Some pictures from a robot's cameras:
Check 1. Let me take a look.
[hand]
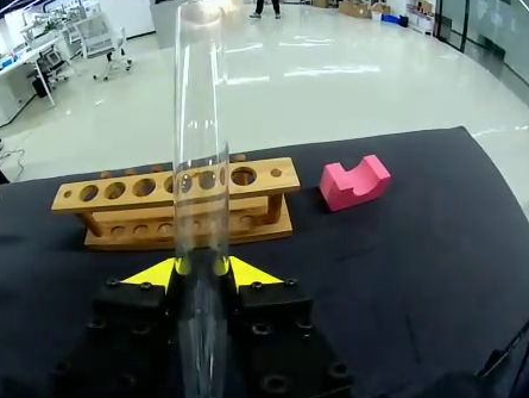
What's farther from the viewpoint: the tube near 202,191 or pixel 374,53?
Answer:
pixel 374,53
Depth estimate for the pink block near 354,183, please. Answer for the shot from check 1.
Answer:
~29.2 cm
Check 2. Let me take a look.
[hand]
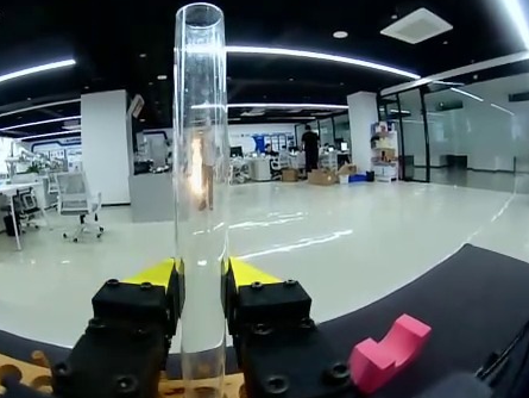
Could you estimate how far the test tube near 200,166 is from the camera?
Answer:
~9.0 cm
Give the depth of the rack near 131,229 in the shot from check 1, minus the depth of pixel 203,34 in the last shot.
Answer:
17.0 cm
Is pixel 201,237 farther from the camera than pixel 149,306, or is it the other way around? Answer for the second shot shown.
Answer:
pixel 201,237
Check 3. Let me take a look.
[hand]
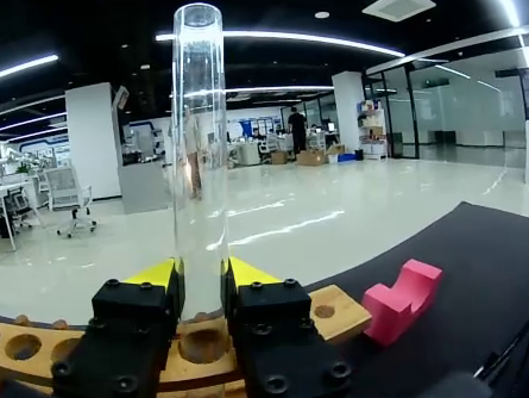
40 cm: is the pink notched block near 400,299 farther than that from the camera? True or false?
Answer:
false
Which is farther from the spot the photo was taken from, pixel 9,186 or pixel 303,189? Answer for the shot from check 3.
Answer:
pixel 303,189
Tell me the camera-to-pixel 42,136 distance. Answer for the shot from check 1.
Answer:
~165.8 cm
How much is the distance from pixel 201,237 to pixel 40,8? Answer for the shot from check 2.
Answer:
~342.3 cm
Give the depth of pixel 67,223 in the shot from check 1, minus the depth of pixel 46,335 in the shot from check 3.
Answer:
18.9 cm
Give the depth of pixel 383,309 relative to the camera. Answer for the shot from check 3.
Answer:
~16.8 cm
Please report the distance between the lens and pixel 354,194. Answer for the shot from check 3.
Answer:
~344.8 cm
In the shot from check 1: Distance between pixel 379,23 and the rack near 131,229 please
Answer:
~631.8 cm
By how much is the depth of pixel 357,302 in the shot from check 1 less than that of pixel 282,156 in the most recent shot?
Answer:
573.2 cm
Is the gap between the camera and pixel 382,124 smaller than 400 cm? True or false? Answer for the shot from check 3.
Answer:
false
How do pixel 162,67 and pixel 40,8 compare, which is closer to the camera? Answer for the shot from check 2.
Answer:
pixel 40,8
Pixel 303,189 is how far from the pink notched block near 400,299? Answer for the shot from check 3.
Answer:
~391.8 cm
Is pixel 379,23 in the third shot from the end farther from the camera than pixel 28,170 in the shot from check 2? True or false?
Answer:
true
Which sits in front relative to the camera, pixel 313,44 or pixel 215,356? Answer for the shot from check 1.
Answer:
pixel 215,356
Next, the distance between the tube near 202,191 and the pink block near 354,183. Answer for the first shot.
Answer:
~24.1 cm
